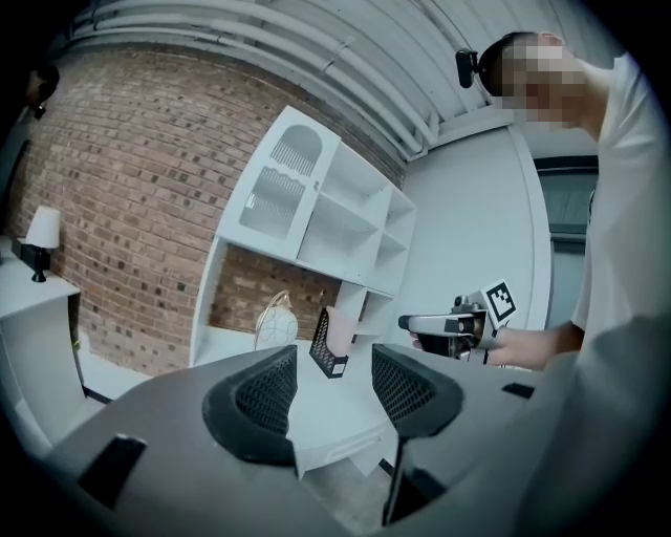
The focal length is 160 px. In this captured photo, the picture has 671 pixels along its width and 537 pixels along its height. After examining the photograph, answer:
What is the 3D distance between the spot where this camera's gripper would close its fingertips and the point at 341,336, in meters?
0.749

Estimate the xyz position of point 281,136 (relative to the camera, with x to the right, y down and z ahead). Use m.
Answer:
(-0.225, -0.541, 0.528)

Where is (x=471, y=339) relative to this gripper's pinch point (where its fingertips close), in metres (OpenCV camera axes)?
(0.213, 0.065, 0.090)

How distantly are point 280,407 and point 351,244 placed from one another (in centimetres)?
96.7

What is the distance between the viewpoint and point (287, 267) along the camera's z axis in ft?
3.009

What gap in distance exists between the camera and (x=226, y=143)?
65.6 centimetres

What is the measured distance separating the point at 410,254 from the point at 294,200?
96.0cm

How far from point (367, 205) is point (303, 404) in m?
1.128

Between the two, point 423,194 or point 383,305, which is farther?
point 423,194

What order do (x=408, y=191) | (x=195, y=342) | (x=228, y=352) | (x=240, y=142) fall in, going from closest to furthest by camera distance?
(x=195, y=342) < (x=228, y=352) < (x=240, y=142) < (x=408, y=191)

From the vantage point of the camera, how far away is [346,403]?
1.799 feet

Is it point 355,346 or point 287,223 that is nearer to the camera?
point 287,223

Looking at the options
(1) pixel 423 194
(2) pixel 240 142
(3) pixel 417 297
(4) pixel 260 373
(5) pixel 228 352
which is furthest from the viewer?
(1) pixel 423 194

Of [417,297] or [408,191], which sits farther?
[408,191]

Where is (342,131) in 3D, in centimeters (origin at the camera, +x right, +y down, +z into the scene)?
(5.1, -109.4, 104.5)

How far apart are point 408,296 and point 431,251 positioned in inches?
14.42

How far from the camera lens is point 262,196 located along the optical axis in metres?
0.528

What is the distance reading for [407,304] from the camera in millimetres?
1055

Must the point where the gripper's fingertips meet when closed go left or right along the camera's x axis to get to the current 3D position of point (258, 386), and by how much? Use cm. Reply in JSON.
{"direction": "left", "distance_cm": 4.8}

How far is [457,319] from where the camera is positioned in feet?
0.626

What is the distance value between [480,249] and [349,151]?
37.68 inches

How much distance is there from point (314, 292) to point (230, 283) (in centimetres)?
50.5

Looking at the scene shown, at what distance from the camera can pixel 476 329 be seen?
18.9 centimetres

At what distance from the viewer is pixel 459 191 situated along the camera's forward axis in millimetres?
962

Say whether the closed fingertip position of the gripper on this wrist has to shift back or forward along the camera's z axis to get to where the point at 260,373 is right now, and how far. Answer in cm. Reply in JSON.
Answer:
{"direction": "back", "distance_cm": 4.1}

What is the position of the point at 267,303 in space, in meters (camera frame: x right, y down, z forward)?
(-0.394, 0.210, 0.864)

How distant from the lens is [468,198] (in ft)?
2.939
